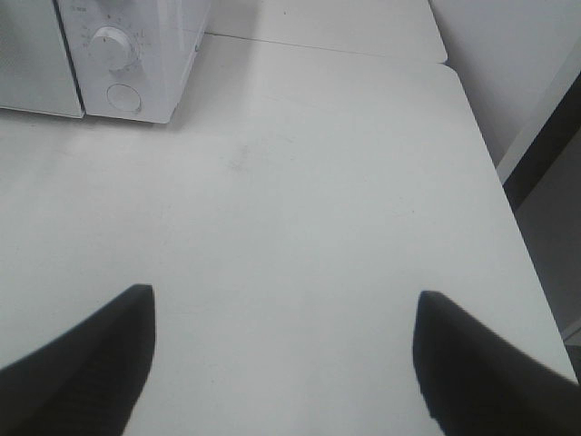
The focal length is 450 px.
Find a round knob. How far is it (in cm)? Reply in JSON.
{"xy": [112, 47], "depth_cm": 42.8}
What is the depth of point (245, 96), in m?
0.582
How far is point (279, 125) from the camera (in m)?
0.550
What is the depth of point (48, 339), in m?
0.349
